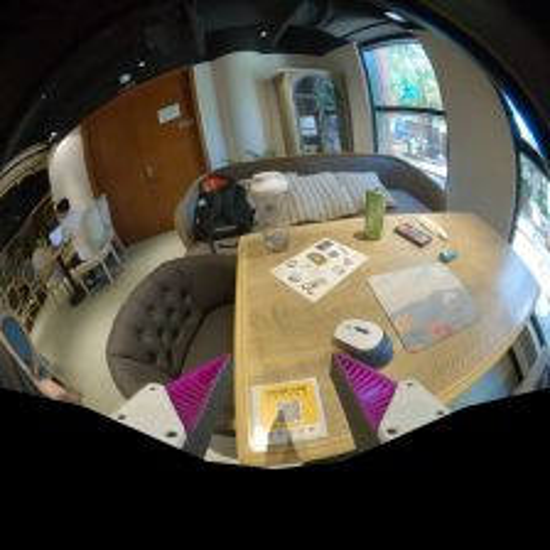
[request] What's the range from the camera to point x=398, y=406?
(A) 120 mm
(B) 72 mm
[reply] B
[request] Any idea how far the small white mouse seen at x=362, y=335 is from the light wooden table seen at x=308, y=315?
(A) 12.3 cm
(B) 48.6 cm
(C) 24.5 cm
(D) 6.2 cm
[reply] A
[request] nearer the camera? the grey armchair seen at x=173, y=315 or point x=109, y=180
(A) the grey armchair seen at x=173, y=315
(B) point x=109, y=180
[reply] A
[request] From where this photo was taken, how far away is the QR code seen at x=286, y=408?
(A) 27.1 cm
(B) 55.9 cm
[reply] A
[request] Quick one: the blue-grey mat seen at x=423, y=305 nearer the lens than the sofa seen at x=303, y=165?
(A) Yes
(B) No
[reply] A
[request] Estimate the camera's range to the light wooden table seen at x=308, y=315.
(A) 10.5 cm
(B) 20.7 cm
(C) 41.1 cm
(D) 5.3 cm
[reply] C
